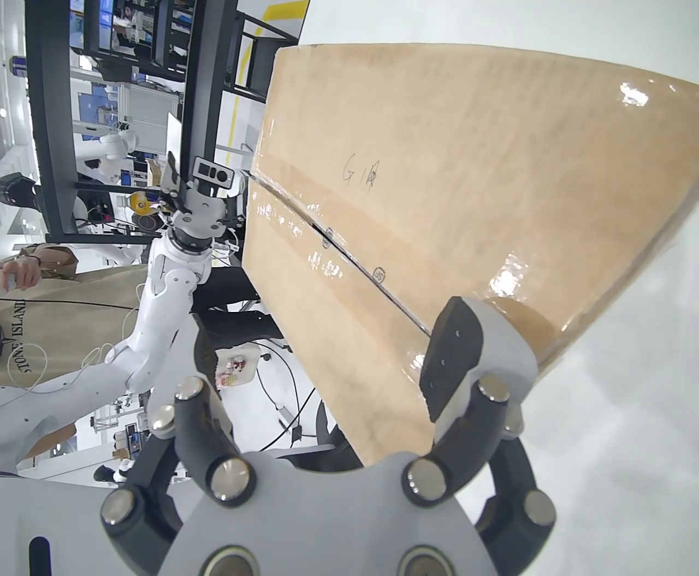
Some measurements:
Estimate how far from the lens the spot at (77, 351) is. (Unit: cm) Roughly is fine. I'd say 66 cm.
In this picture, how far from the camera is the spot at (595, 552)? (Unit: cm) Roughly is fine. Approximately 20 cm.
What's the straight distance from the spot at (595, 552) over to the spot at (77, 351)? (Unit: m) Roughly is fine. About 1.05 m.
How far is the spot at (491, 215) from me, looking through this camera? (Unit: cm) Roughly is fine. 10 cm from the camera.
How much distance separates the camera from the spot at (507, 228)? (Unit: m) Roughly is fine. That's 0.10 m.
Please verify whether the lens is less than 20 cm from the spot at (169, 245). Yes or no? no
